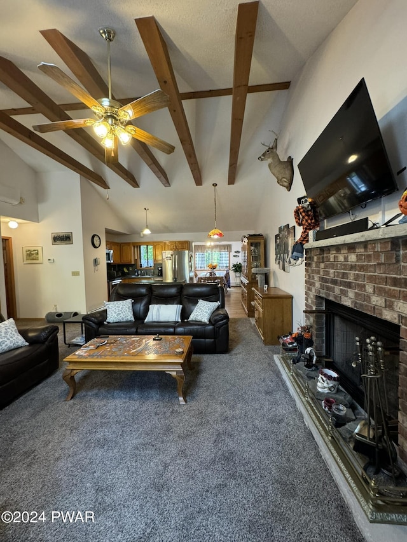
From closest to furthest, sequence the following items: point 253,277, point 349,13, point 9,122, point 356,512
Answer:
point 356,512, point 349,13, point 9,122, point 253,277

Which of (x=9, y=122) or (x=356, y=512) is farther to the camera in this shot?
(x=9, y=122)

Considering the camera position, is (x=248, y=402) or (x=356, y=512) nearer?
(x=356, y=512)

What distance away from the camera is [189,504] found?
1.30 m

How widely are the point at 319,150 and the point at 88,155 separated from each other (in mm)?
4720

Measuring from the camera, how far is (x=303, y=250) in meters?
2.80

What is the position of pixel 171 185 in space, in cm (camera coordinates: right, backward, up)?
(-82, -571, 218)

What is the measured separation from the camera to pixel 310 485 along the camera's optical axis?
4.57ft

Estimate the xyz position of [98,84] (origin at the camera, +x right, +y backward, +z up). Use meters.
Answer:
(-1.19, -2.52, 2.11)

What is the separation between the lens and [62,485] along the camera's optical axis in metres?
1.42

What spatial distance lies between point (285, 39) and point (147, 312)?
3936 millimetres

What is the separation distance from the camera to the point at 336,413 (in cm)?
166

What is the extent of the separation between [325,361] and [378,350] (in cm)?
119

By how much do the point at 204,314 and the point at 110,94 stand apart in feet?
9.33

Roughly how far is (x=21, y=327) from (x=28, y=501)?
4.71m

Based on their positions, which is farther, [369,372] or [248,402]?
[248,402]

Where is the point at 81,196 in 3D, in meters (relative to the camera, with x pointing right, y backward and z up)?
(-2.90, -5.33, 1.77)

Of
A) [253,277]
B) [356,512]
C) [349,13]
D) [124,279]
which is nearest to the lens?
[356,512]

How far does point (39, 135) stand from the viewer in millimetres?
4250

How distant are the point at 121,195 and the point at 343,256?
576 centimetres

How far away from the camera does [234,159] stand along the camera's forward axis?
4309 mm

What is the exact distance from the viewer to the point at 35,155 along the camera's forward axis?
4.72 metres

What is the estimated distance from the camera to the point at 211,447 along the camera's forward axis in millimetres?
1689
